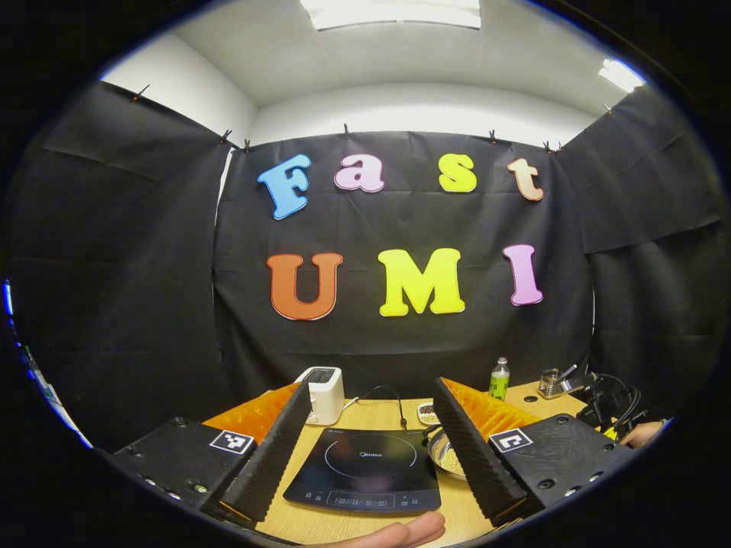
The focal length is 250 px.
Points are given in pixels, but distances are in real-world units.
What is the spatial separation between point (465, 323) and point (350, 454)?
2.277 ft

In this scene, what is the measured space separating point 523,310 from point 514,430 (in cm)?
99.5

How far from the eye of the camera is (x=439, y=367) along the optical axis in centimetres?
85.5

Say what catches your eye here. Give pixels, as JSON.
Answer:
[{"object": "pot", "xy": [440, 451]}, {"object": "cooktop", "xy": [365, 470]}]

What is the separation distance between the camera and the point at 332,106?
4.084 ft

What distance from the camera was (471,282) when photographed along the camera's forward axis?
0.915 meters

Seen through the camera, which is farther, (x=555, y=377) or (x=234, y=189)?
(x=234, y=189)

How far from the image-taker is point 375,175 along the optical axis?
40.30 inches

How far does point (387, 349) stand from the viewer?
887 millimetres

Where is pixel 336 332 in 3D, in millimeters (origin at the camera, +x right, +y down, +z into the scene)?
(-111, 257, 907)

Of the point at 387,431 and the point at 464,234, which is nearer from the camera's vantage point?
the point at 387,431

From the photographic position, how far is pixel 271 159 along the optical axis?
1.088 m

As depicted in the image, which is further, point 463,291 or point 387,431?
point 463,291

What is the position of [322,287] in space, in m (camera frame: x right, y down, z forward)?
(-0.169, 0.059, 0.944)

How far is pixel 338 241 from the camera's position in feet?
3.228

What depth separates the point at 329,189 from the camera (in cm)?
102.9

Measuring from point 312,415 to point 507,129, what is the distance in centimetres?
181.5

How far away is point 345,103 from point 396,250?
124.9cm
